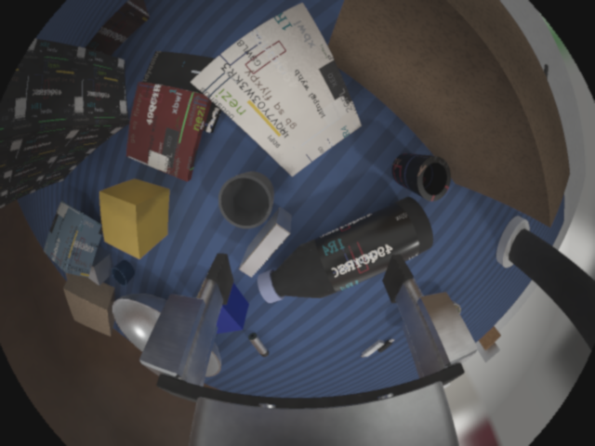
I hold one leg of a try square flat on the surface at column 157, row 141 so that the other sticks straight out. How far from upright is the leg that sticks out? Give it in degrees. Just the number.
8

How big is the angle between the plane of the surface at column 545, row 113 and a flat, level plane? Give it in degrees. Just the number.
0

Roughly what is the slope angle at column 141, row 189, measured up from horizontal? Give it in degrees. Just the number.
90

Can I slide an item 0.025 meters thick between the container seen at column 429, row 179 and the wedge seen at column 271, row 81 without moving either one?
yes

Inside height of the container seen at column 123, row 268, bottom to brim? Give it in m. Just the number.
0.017

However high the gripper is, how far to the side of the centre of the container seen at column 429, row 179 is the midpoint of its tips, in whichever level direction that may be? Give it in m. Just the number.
0.110

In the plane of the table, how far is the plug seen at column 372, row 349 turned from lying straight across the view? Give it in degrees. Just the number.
60

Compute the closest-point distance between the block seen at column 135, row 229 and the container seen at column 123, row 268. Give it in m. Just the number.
0.072

